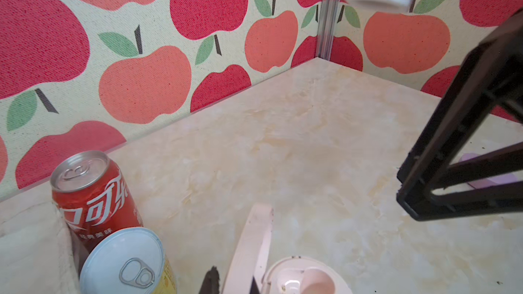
If a scanner read this picture from top to bottom, which of the yellow can at x=129, y=288 or the red can at x=92, y=196 would get scanned first?
=> the red can
Hooking the red can at x=92, y=196 and towing it leftward across the picture would take it which way, toward the centre or away from the centre?
=> away from the centre
In photo terms, if a rope tied to the yellow can at x=129, y=288 is pulled leftwards, does the yellow can at x=129, y=288 move toward the centre or away from the centre?
=> away from the centre
